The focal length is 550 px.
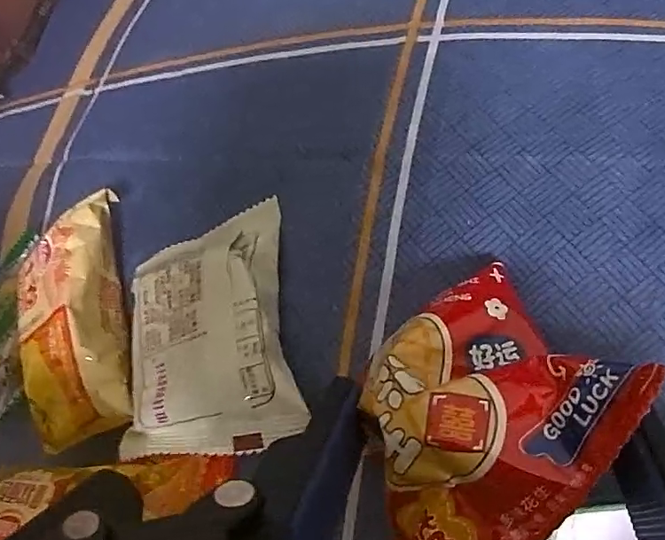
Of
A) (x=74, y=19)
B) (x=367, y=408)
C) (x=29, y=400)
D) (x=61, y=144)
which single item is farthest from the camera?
(x=74, y=19)

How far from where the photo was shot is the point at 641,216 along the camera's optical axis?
134 mm

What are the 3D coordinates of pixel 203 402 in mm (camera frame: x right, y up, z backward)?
(-39, -38, -155)

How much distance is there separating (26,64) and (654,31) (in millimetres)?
428

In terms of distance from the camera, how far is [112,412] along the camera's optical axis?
0.547ft

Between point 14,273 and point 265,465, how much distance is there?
0.679 feet

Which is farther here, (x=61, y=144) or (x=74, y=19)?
(x=74, y=19)

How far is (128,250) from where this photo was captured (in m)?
0.221

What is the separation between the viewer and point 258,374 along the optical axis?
0.503ft

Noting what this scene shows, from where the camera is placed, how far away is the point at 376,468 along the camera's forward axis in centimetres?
14.9

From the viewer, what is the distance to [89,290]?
0.191 meters

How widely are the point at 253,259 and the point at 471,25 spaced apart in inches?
4.52

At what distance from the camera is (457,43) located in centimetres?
18.2

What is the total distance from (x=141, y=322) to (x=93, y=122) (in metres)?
0.149

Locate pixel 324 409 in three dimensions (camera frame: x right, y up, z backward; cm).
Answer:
(-0.2, -2.8, -10.7)

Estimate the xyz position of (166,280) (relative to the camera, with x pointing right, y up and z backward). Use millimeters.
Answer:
(-57, -4, -180)

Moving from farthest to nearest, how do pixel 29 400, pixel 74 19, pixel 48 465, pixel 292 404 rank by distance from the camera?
pixel 74 19, pixel 48 465, pixel 29 400, pixel 292 404

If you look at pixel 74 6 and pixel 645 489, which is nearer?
pixel 645 489

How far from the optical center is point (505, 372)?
103 mm

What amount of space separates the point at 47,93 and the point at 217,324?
0.855 ft

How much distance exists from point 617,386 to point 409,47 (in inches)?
5.85

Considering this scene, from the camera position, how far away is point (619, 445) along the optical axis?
3.21 inches

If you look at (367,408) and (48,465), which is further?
(48,465)
